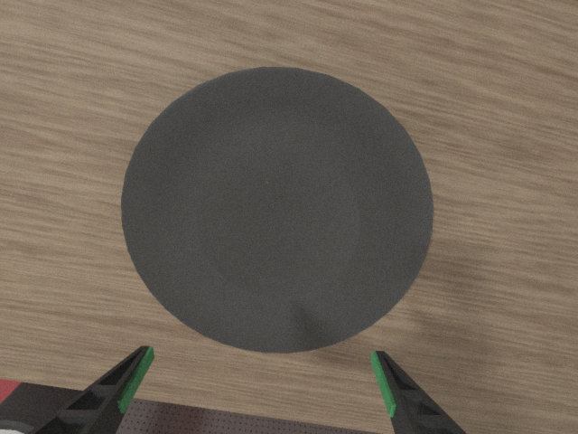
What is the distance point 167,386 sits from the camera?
29.1cm

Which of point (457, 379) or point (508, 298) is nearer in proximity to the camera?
point (508, 298)

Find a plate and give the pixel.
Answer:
[276,210]

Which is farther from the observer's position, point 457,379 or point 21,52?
point 457,379

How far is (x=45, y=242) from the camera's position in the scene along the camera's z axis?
8.89 inches

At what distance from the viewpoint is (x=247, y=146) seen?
192 mm

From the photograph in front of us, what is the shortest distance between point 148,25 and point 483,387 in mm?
450

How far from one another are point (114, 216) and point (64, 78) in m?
0.101

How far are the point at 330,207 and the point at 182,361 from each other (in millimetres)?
223

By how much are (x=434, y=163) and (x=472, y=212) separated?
0.056 m

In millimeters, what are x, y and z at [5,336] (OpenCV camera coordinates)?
(-281, 119, 264)

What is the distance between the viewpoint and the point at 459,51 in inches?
6.89

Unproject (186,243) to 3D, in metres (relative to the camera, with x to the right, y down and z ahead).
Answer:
(-0.084, 0.022, 0.218)

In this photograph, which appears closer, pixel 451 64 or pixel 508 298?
pixel 451 64

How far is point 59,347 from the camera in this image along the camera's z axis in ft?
0.885

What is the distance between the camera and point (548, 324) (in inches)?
10.25

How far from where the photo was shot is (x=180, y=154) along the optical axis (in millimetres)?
186

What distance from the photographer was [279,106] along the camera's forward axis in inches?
6.85
